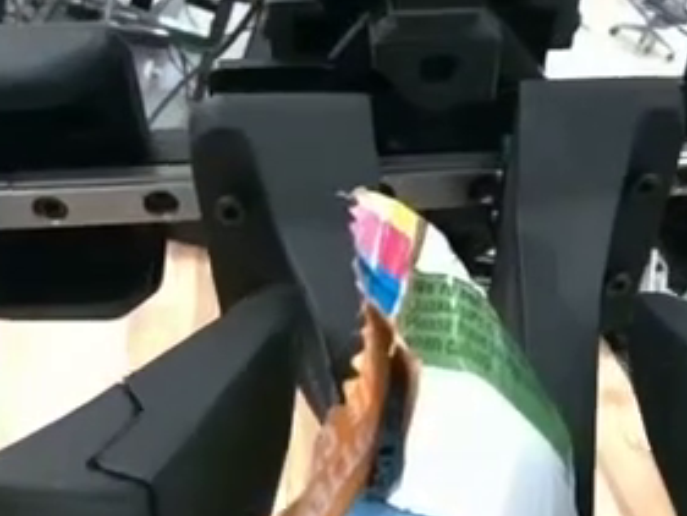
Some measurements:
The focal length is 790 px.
The spot at (x=602, y=118) — depth in inches? Use a full sentence.
The picture puts the spot at (x=602, y=118) at a depth of 5.2 in.

The spot at (x=470, y=130) — depth in inches? Use a full sentence.
The picture puts the spot at (x=470, y=130) at a depth of 6.3 in.

The spot at (x=424, y=289) — depth in inches? Use a full sentence.
The picture puts the spot at (x=424, y=289) at a depth of 3.0 in.

The spot at (x=177, y=507) — depth in inches? Use a full sentence.
The picture puts the spot at (x=177, y=507) at a depth of 2.6 in.

